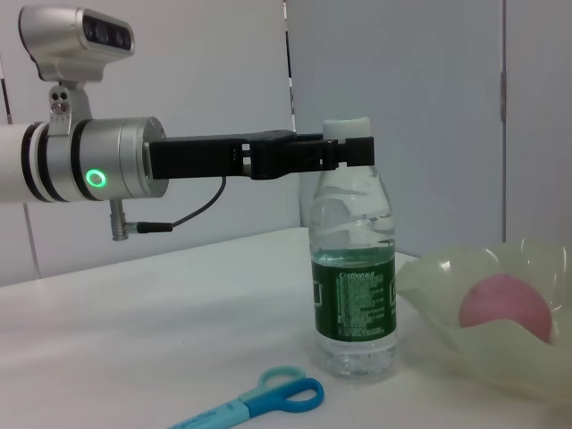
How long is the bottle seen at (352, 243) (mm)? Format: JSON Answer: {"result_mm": 145}
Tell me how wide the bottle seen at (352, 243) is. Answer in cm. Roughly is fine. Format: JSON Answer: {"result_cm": 6}
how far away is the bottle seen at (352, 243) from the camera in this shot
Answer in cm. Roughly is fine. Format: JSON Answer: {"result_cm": 36}
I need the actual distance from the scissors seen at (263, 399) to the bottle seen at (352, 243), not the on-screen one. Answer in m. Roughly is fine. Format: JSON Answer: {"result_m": 0.12}
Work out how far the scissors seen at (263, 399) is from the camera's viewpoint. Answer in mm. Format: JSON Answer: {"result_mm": 349}
